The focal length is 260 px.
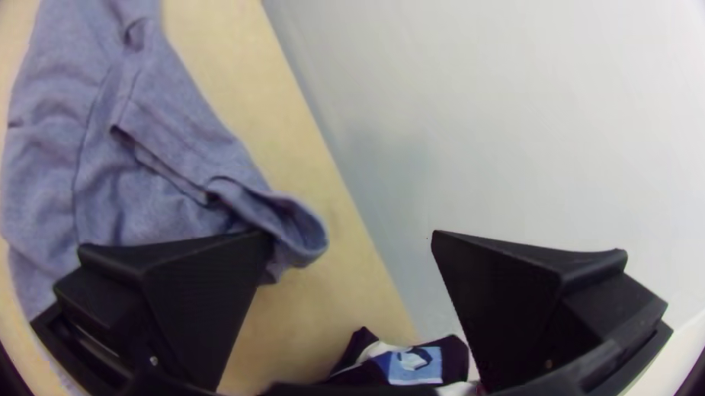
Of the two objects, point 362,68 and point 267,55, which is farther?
point 362,68

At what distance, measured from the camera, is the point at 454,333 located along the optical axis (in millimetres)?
469

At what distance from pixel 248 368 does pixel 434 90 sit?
365 millimetres

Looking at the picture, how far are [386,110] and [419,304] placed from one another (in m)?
0.367

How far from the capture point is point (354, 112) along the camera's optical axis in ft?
1.256

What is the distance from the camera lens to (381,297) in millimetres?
296

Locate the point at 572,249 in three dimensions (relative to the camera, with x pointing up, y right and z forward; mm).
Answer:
(-89, 329, 285)

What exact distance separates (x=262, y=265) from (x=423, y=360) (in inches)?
6.43

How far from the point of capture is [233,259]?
7.8cm

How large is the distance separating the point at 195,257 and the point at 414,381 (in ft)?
0.581

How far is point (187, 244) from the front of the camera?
0.063 meters

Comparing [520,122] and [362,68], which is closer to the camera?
[520,122]

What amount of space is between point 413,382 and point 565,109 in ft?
1.100

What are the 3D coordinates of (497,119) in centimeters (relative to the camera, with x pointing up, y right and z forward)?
(9.5, 18.5, 28.6)

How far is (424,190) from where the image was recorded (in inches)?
14.91

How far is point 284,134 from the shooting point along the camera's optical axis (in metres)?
0.239

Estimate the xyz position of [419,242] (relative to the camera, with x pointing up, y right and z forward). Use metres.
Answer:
(-0.075, 0.110, 0.421)

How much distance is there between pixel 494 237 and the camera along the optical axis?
351 millimetres

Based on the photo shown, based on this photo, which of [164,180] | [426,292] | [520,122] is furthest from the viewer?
[426,292]

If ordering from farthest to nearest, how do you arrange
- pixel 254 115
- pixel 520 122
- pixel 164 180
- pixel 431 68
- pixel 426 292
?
pixel 426 292, pixel 431 68, pixel 520 122, pixel 254 115, pixel 164 180

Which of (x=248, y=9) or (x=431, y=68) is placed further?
(x=431, y=68)

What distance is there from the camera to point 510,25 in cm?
22.4

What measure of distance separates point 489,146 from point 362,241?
8.02 inches
